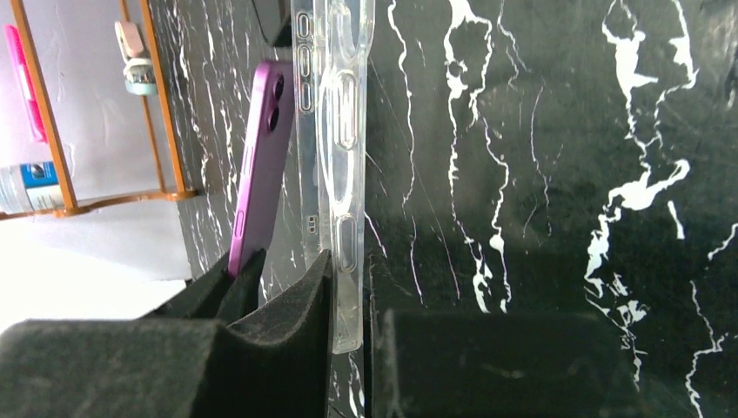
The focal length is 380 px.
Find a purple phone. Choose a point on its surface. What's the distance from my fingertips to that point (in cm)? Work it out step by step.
Where the fingertips would meet: pixel (349, 257), depth ≈ 14.9 cm
Purple phone: pixel (272, 91), depth ≈ 20.8 cm
Ahead = object depth - fingertip depth = 20.8 - 14.9 = 5.9 cm
Right of the fingertips ≈ -4.6 cm
Down from the fingertips ≈ -8.5 cm
Distance = √(ahead² + right² + down²) = √(5.9² + (-4.6)² + (-8.5)²) = 11.3 cm
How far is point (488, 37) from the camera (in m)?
0.14
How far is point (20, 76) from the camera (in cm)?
50.4
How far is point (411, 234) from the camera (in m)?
0.20
